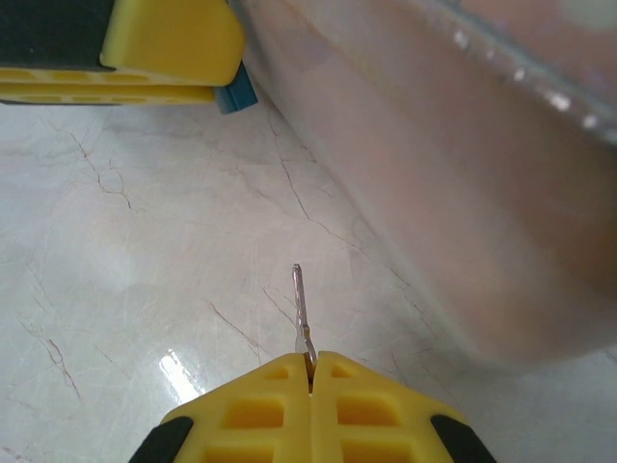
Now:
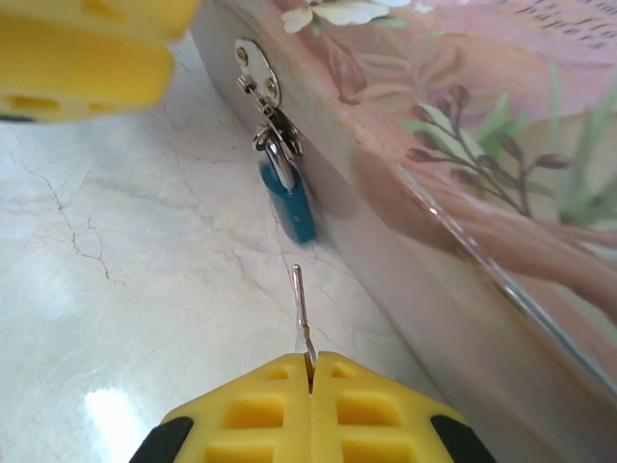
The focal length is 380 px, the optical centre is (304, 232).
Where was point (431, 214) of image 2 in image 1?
moved
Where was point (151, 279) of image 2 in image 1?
[167, 203]
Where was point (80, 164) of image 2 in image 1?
[97, 115]
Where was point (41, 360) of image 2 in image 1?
[83, 282]
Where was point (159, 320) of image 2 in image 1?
[176, 237]
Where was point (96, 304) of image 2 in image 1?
[123, 231]
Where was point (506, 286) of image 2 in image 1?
moved
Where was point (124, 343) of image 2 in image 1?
[149, 260]
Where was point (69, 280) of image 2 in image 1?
[99, 214]
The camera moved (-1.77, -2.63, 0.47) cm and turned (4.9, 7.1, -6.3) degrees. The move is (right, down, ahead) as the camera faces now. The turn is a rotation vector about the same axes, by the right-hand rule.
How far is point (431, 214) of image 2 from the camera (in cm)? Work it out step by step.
Match in image 1: it moved, so can't triangulate
Depth ~ 5.9 cm
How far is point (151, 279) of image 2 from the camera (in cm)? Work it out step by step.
Match in image 1: (167, 203)
Lens distortion: small
Corrected for the turn = (167, 203) rotated by (-4.9, -7.1, 6.3) degrees = (114, 217)
Disparity in y = 217 - 279 = -62 px
Pixels from centre = 217 - 232 = -15 px
Depth = (focal length * move down - pixels from centre * move ahead) / disparity = (380 * (-2.63) - (-15) * 0.47) / (-62) = (-999.4 - (-7.05)) / (-62) = -992.35 / (-62) = 16.0 cm
